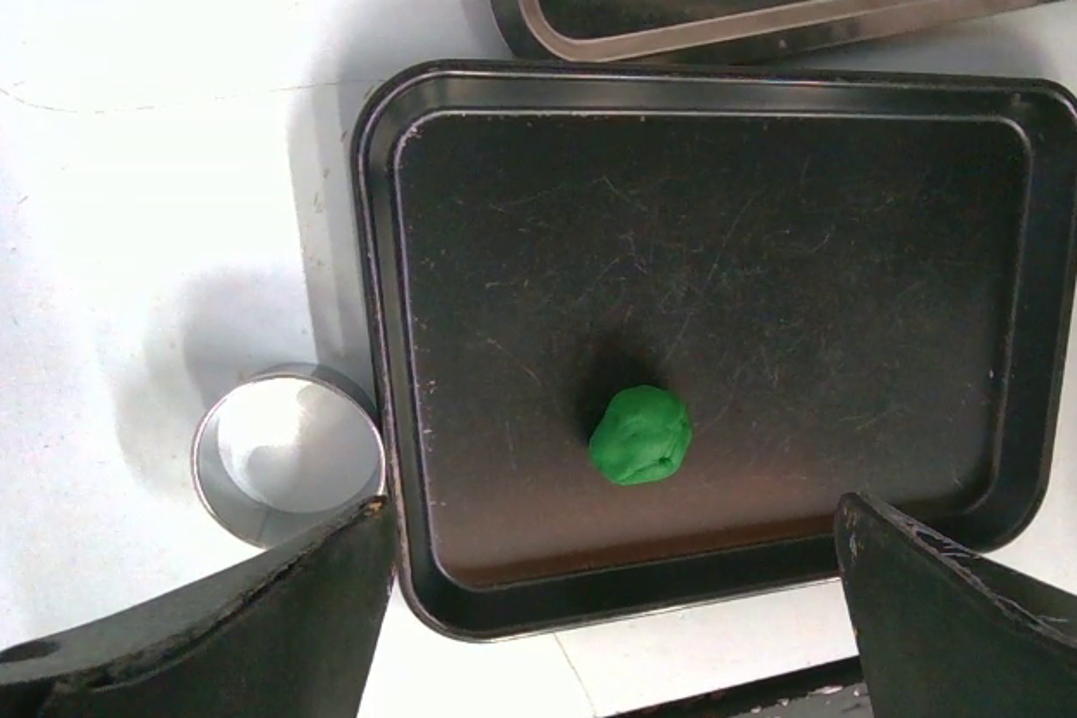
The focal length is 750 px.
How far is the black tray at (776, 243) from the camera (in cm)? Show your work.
Actual span ~ 24.1 cm
Edges: (720, 71), (720, 595)
Span in pixels = 595 - 71 = 524 px
Depth = focal length * actual span / span in pixels = 750 * 24.1 / 524 = 34.5 cm
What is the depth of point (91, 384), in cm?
28.7
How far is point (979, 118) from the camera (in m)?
0.364
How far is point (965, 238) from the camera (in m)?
0.380
